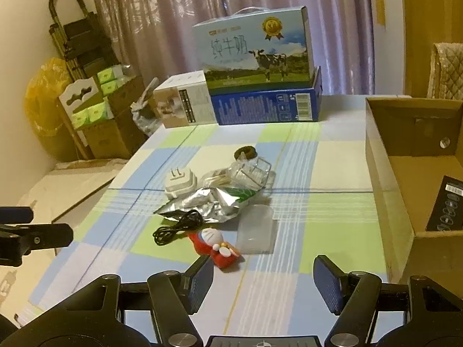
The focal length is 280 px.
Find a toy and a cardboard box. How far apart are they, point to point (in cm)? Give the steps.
Toy: pixel (207, 241), depth ≈ 37.9 cm
Cardboard box: pixel (418, 141), depth ≈ 48.4 cm
Gap in the image plane ≈ 42.5 cm
Depth gap = 48.4 − 37.9 = 10.5 cm
Total distance = √(gap in the image plane² + depth gap²) = √(42.5² + 10.5²) = 43.8 cm
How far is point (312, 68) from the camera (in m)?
0.674
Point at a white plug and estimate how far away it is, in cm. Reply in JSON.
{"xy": [181, 181], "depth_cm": 53.3}
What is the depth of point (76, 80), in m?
1.329
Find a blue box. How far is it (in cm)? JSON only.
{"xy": [283, 105], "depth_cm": 67.4}
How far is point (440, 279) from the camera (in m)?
0.245
